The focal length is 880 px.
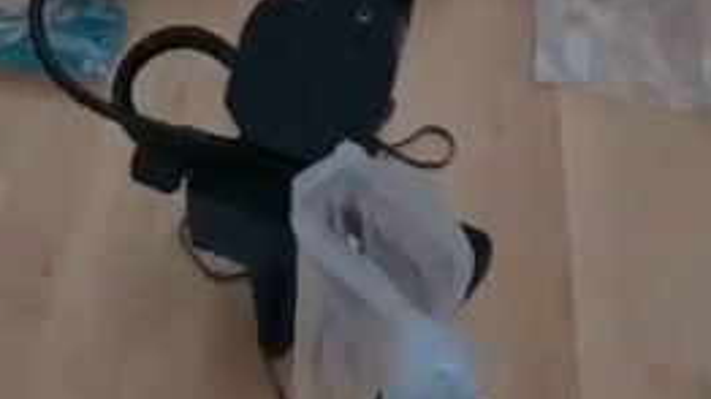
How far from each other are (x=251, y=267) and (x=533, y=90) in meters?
0.318

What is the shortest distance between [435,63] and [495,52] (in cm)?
5.2

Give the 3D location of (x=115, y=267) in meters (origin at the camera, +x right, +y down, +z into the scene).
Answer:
(-0.135, 0.039, 0.492)

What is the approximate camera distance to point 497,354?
1.665 ft

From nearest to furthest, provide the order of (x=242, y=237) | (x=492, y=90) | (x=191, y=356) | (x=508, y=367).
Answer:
(x=242, y=237), (x=191, y=356), (x=508, y=367), (x=492, y=90)

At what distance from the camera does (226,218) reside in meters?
0.383

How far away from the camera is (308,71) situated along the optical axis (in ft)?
1.097

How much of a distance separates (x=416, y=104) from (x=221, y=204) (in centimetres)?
26.1

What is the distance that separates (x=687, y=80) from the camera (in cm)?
68.6

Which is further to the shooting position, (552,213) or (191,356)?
(552,213)

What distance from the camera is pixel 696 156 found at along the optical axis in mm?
640

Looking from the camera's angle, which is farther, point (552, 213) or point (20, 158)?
point (552, 213)

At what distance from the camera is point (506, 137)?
0.614 metres

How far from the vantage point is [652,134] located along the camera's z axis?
645 mm

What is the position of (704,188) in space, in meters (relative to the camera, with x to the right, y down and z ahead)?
(0.246, -0.007, 0.623)

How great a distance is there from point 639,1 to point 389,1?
1.510 feet

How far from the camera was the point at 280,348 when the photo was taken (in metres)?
0.473

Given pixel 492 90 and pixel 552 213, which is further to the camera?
pixel 492 90

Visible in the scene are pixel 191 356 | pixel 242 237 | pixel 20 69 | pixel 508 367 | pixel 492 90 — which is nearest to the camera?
pixel 242 237

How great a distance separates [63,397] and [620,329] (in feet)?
1.071

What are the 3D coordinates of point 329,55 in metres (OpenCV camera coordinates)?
(-0.010, -0.053, 0.333)

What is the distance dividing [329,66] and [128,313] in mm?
214

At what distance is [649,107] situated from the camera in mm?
661
